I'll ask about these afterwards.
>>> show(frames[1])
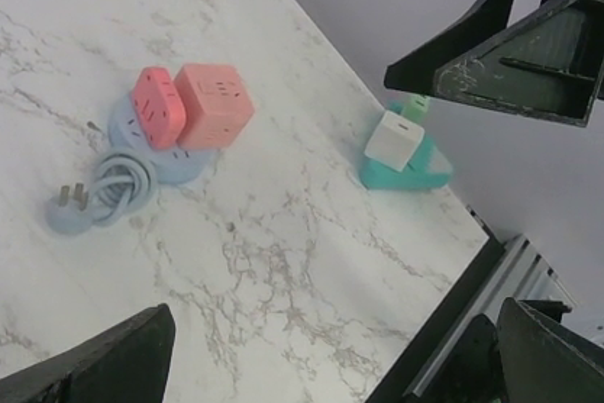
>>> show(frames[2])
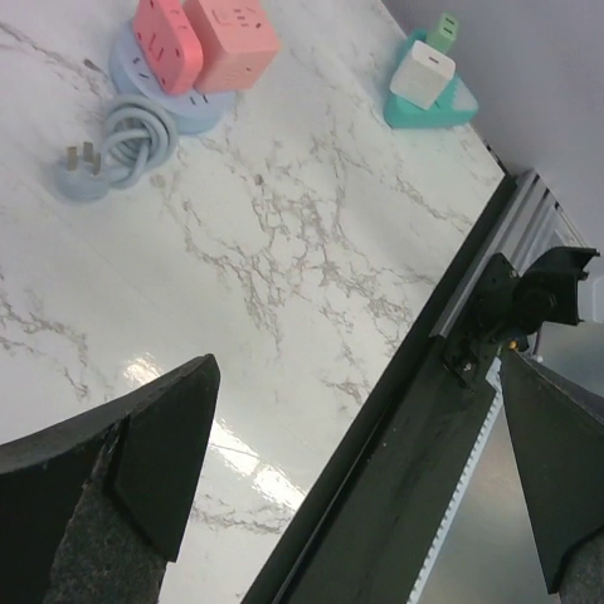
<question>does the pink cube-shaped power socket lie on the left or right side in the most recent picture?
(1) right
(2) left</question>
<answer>2</answer>
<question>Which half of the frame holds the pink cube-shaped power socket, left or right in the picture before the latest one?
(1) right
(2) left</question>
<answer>2</answer>
